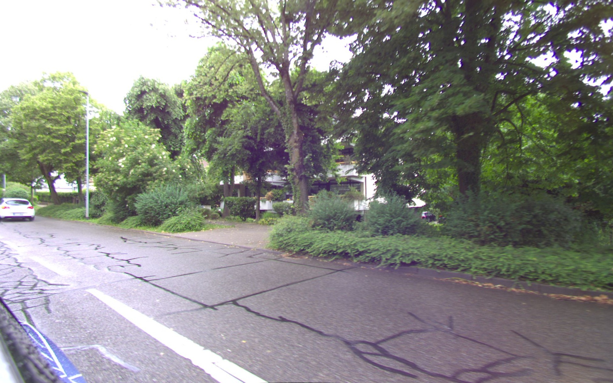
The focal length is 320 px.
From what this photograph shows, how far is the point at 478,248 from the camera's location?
21.8 ft

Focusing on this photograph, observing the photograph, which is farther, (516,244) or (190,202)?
(190,202)

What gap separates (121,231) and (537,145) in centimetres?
2155

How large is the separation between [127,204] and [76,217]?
805cm

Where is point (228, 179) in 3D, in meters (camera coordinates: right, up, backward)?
(-4.74, 0.66, -20.59)

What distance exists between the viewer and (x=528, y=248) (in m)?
6.85

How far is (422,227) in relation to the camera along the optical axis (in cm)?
827

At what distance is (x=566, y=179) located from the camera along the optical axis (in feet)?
53.0

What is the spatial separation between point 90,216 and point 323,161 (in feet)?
56.9

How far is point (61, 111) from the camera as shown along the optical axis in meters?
23.5

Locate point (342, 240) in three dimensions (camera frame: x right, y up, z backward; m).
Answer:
(1.03, -1.22, -7.99)

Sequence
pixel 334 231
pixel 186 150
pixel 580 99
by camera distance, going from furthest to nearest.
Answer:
pixel 186 150
pixel 580 99
pixel 334 231

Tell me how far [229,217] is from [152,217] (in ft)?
21.0

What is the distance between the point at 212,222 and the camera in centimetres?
1969

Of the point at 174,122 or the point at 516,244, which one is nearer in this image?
the point at 516,244

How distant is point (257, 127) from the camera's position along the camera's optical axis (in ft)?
58.9

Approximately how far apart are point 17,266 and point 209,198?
106ft

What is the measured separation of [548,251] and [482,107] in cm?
297

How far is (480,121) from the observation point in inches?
460

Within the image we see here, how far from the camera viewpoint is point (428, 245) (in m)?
6.92

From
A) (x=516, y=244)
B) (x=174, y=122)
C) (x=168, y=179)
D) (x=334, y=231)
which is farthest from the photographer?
(x=174, y=122)

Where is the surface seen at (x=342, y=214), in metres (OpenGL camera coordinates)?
(1.17, -0.69, -9.22)

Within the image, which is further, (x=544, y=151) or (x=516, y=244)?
(x=544, y=151)
